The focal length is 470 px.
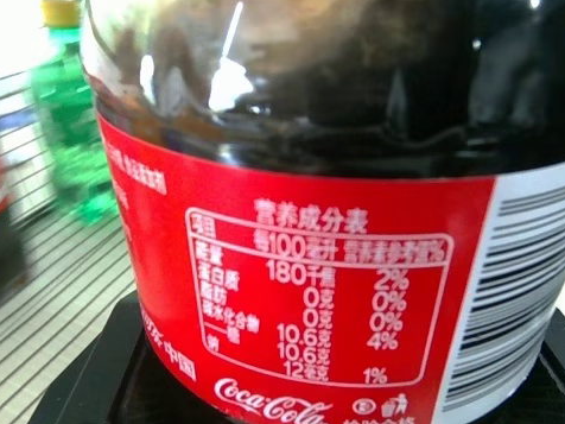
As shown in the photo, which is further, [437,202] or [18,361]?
[18,361]

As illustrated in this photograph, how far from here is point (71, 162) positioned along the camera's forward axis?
0.346m

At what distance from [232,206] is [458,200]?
2.3 centimetres

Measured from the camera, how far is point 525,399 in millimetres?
68

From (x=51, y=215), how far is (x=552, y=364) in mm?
393

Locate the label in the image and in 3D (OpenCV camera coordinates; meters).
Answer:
[302,297], at (0.002, 0.009, 0.050)

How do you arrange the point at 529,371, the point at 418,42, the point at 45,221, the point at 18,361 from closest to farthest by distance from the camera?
1. the point at 418,42
2. the point at 529,371
3. the point at 18,361
4. the point at 45,221

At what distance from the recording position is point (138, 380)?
63 mm

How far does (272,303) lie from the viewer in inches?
2.01

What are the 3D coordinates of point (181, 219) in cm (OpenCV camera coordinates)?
(-1.1, 0.1, 5.2)

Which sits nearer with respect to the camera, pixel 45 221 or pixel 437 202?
pixel 437 202

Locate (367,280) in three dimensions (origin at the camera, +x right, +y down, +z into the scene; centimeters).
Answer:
(0.9, 0.7, 4.9)

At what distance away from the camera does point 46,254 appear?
34.7cm

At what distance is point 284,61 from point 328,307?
1.00 inches

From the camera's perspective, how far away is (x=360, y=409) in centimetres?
5.4

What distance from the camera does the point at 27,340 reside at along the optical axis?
28.1cm

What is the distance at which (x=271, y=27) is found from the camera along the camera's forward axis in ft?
0.146
